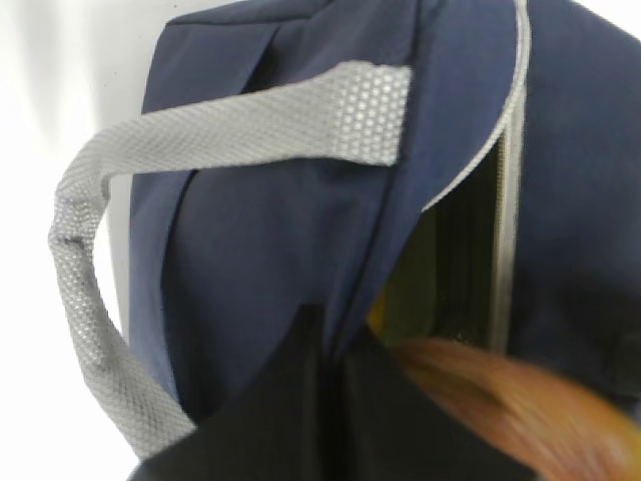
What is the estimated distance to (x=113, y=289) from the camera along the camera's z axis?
0.946 ft

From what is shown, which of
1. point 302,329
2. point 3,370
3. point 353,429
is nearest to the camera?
point 353,429

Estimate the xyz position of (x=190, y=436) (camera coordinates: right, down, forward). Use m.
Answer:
(-0.017, 0.027, 0.064)

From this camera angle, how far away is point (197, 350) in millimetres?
129

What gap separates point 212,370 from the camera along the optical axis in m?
0.127

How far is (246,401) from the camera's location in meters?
0.075

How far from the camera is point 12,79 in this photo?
26.0 cm

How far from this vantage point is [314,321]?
10.4 centimetres

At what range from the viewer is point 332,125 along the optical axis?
86 mm

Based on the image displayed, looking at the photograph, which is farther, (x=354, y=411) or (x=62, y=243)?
(x=62, y=243)

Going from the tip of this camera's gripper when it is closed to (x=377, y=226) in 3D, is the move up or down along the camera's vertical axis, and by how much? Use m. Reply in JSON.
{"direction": "up", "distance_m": 0.031}

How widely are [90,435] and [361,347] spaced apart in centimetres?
27.2

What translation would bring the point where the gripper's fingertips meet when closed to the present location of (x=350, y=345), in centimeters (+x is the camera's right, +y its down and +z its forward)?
(0.3, -0.8, -2.5)

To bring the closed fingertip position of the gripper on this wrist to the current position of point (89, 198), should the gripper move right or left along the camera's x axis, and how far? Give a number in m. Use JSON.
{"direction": "left", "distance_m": 0.054}

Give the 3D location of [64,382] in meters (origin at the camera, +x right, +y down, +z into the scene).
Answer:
(-0.149, 0.092, 0.290)

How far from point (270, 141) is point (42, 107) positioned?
0.749 ft

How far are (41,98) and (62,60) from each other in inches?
0.92

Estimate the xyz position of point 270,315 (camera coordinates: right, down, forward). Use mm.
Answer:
(-11, 21, 113)

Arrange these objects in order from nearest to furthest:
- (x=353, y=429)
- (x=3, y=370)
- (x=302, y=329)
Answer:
(x=353, y=429) < (x=302, y=329) < (x=3, y=370)

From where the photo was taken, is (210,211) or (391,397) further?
(210,211)

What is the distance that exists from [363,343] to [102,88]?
0.243m

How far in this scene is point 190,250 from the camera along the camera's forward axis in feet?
0.411

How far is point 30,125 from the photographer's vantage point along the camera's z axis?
266 millimetres

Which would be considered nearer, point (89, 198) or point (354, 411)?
point (354, 411)

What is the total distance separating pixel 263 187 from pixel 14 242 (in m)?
0.224

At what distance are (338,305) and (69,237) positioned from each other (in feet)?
0.212

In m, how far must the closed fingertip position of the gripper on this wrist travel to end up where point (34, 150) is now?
0.227
